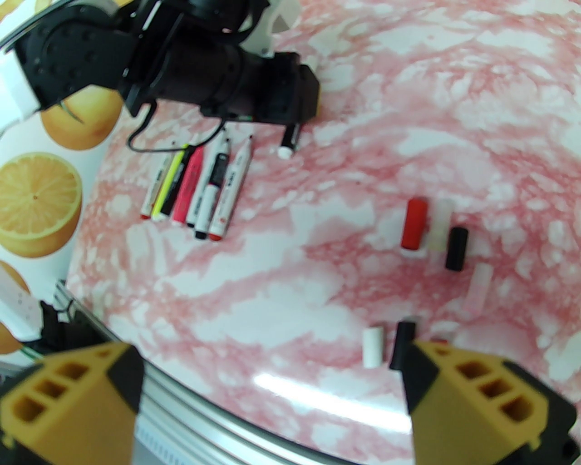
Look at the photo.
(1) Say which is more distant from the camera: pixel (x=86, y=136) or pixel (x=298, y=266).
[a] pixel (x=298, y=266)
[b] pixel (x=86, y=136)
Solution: b
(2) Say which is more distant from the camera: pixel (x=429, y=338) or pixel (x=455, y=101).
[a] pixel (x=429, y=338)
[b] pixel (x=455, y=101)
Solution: b
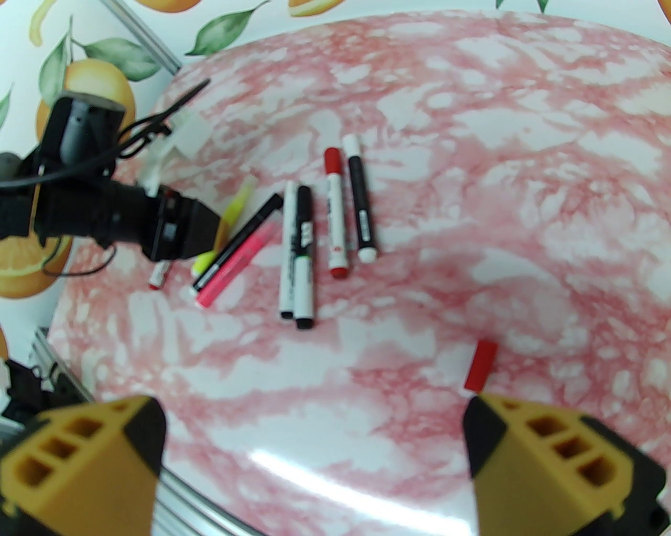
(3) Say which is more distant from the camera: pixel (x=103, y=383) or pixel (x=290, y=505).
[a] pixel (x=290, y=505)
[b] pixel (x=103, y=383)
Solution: b
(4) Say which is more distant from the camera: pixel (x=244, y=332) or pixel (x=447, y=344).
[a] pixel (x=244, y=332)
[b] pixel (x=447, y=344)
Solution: a
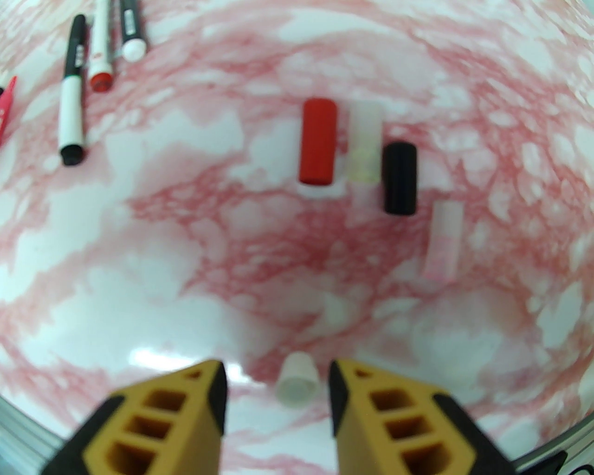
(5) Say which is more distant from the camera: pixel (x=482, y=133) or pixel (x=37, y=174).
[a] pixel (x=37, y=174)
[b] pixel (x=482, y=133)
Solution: a
